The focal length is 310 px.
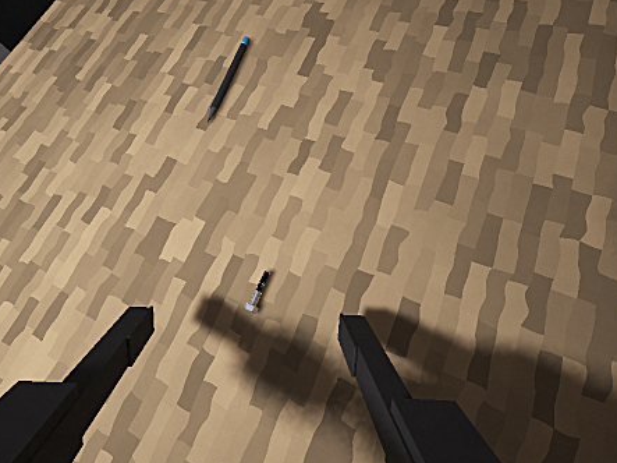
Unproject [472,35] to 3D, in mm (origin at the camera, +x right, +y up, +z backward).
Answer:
(127, 158, -263)

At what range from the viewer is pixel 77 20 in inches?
11.67

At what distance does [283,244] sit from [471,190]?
0.129 metres

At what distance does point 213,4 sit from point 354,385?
14.18 inches

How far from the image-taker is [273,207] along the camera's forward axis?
8.77 inches

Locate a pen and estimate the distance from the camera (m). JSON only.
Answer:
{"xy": [229, 77], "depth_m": 0.253}

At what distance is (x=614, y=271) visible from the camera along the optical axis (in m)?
0.207

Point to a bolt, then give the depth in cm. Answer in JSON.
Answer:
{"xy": [256, 293], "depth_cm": 19.9}

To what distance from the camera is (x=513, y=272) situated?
20.7 cm

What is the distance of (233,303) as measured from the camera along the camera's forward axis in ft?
0.666

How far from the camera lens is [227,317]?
20.1 centimetres

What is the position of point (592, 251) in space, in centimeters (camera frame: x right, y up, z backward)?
(15.9, -1.0, -21.1)

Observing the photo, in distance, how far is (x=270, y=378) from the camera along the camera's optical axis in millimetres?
190

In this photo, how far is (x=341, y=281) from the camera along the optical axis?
0.679 ft
